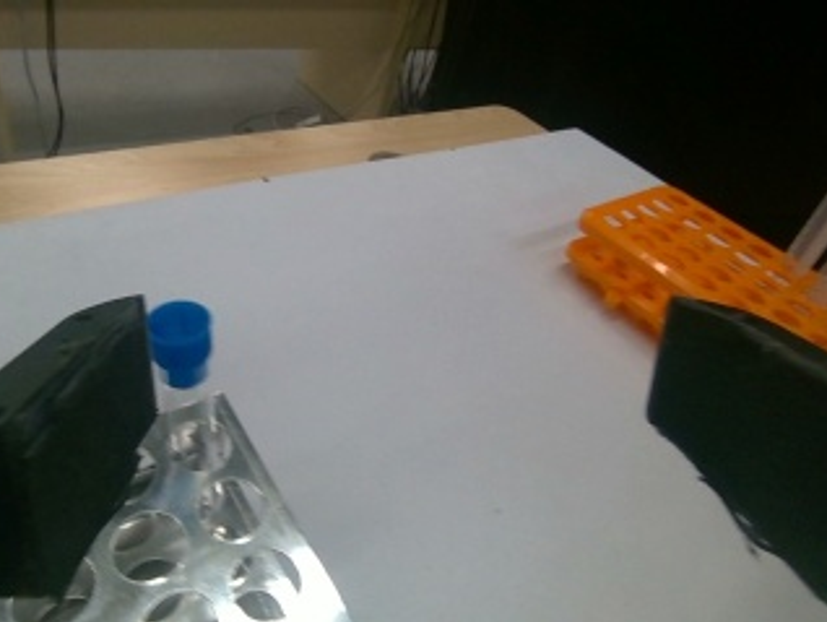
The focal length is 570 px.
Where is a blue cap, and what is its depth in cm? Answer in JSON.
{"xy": [180, 339], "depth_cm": 13.6}
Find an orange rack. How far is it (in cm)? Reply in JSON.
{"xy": [659, 251], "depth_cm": 36.9}
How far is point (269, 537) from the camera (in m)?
0.158
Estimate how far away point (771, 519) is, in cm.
7.3
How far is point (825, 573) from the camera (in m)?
0.065
